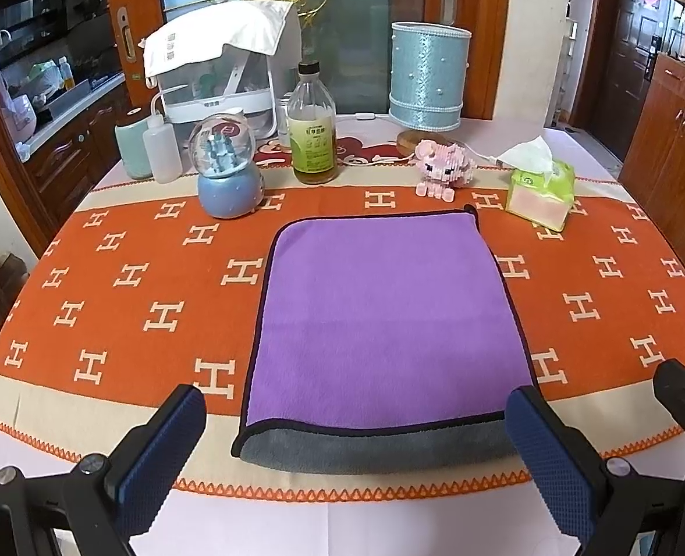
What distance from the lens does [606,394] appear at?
0.299 m

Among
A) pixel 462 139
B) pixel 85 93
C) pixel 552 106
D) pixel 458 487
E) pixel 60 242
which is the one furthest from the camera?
pixel 552 106

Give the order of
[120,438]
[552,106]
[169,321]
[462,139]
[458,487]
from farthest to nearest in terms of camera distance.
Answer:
[552,106]
[462,139]
[169,321]
[120,438]
[458,487]

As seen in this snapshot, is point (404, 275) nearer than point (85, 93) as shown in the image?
Yes

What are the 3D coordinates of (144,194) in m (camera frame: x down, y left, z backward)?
(-0.158, 0.373, -0.588)

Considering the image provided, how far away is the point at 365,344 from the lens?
0.359 metres

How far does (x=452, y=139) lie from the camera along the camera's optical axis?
0.686 metres

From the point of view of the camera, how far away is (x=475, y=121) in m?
0.769

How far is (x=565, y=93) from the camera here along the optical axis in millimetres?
2460

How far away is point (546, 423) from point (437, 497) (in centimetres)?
22.4

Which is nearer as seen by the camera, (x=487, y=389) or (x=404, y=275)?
(x=487, y=389)

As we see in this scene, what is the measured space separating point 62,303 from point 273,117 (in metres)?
0.515

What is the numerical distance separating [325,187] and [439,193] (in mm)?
180

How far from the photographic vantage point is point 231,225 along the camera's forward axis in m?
0.506

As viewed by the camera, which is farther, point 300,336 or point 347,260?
point 347,260

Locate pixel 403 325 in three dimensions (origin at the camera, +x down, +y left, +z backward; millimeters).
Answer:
(50, -64, -373)

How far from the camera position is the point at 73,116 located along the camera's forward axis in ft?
3.957

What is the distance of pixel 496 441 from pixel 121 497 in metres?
0.294

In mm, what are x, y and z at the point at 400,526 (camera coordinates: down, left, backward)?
(204, -46, -240)

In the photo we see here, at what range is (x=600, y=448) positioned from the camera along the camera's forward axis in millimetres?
259

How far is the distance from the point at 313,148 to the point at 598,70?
3.298m

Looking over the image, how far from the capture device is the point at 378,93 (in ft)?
2.645

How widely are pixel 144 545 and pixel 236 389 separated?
18.8 cm
